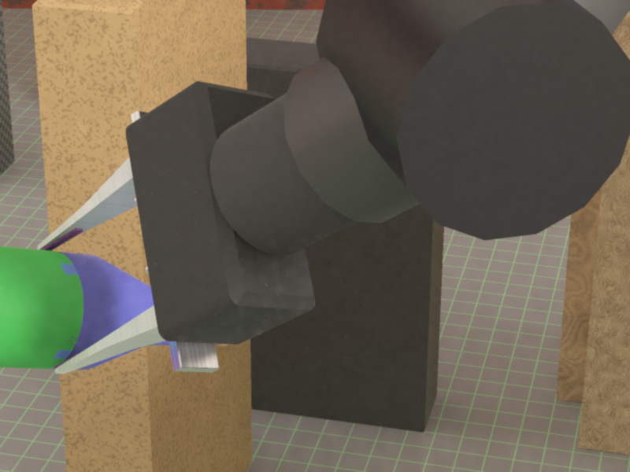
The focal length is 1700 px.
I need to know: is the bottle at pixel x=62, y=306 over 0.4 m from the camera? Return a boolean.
True
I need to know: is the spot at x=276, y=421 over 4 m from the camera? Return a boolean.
False
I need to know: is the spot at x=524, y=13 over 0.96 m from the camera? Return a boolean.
False
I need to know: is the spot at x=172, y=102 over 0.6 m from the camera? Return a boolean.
True
